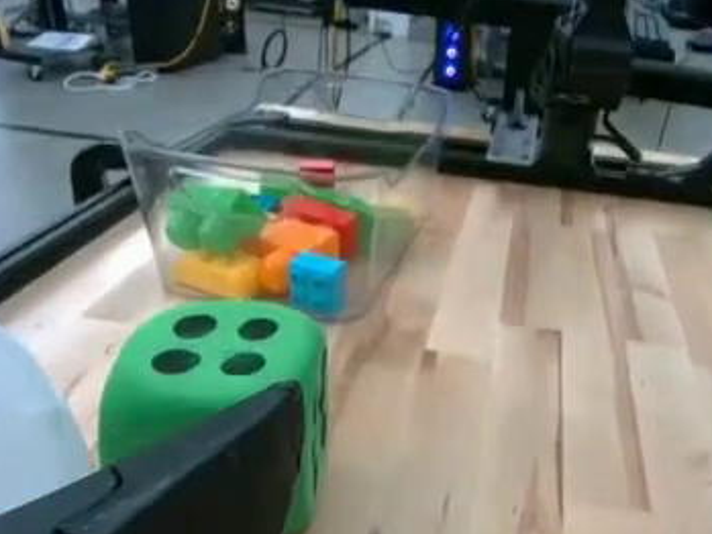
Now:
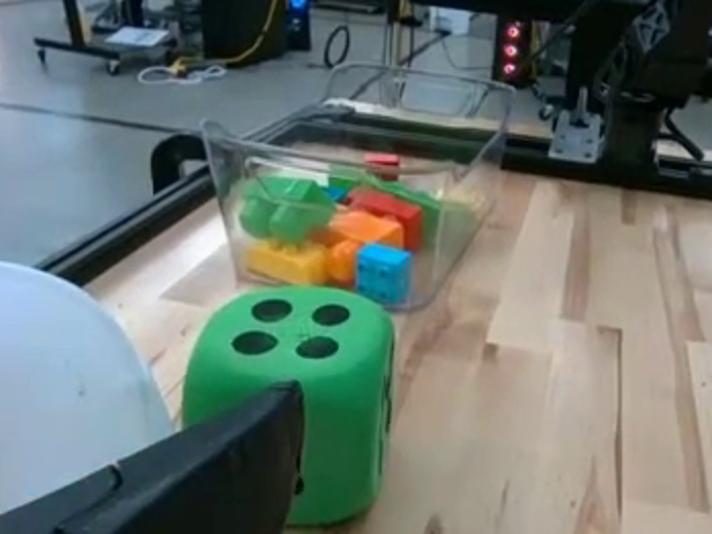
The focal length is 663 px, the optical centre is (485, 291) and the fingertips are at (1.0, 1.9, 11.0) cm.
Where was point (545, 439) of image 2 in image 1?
[486, 446]
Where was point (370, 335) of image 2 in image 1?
[300, 348]
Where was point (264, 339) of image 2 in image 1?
[185, 357]
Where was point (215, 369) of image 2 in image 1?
[133, 392]
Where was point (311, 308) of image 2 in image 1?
[237, 323]
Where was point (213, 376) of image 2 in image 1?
[131, 398]
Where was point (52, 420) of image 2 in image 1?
out of view
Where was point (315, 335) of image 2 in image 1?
[241, 350]
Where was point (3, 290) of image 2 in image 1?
out of view
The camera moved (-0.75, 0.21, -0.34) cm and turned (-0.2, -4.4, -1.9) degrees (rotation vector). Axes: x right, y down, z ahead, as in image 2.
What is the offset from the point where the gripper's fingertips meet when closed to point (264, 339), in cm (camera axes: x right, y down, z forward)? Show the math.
In image 1: (185, 357)
Lens distortion: small
Without the rotation = (185, 357) rotated by (0.2, 4.4, 1.9) degrees = (243, 344)
Disparity in x = 243 - 264 = -21 px
Pixels from centre = 243 - 485 = -242 px
Depth = (focal length * move right - pixels from centre * move ahead) / disparity = (663 * (-0.75) - (-242) * (-0.34)) / (-21) = (-497.25 - 82.28) / (-21) = -579.53 / (-21) = 27.6 cm
Right of the camera = (x - centre x) * depth / focal length = (264 - 485) * 27.6 / 663 = -9.2 cm
Down from the camera = (y - centre y) * depth / focal length = (339 - 291) * 27.6 / 663 = 2.0 cm
From the fingertips = (right, down, depth) - fingertips = (-9.2, 2.0, 27.6) - (1.0, 1.9, 11.0) = (-10.2, 0.1, 16.6) cm
Between the fingers? no
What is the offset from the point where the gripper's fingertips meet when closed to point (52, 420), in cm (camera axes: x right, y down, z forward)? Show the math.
In image 1: out of view, so can't triangulate
Depth by eye: about 23.9 cm
Right of the camera: about -15.8 cm
Down from the camera: about 4.7 cm
From the fingertips = (right, down, depth) - fingertips = (-15.8, 4.7, 23.9) - (1.0, 1.9, 11.0) = (-16.8, 2.8, 12.9) cm
Between the fingers? no
